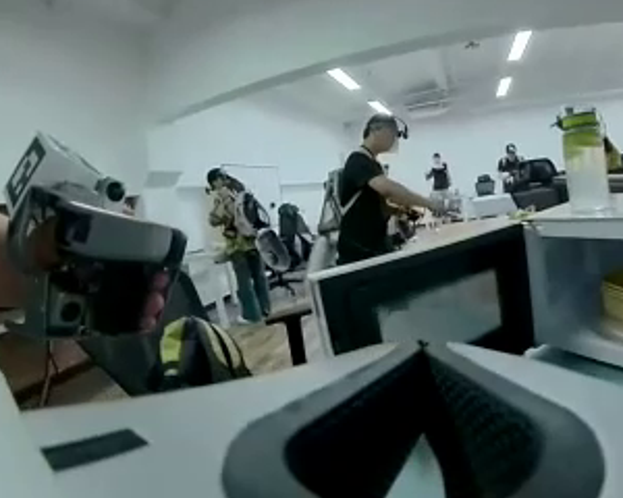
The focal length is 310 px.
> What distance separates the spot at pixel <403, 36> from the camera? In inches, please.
69.8in
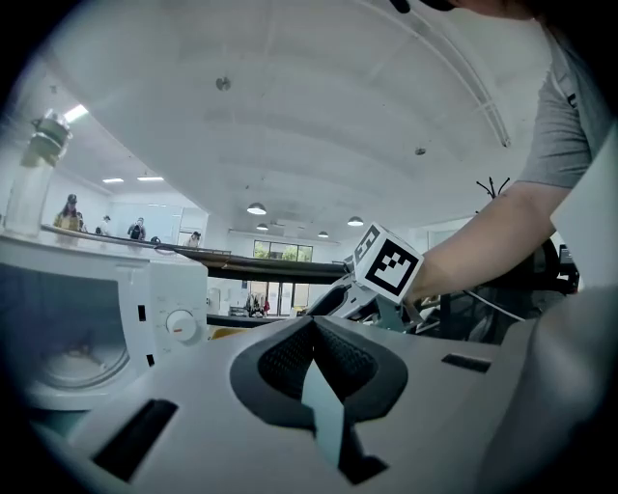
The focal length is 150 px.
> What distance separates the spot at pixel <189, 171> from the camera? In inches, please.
97.3in
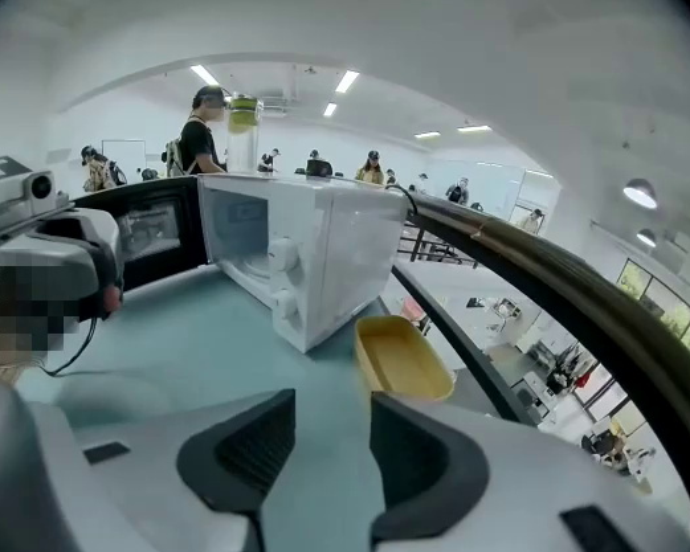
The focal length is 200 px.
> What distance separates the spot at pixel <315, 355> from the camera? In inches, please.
12.7in
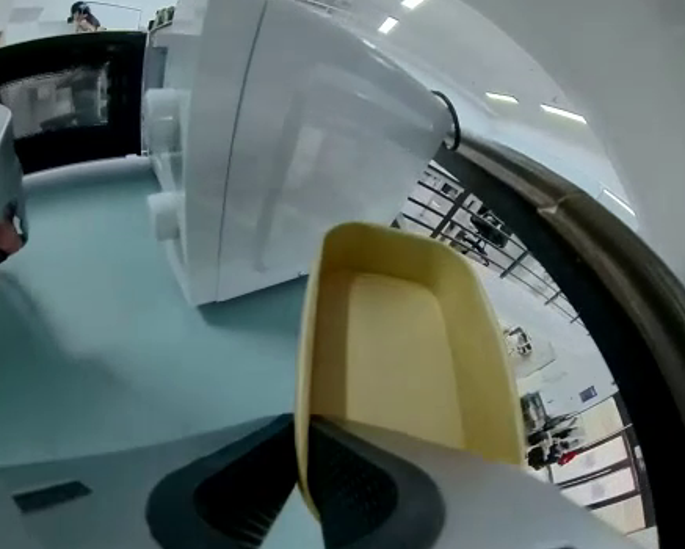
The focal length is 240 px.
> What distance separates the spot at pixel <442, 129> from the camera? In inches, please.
10.3in
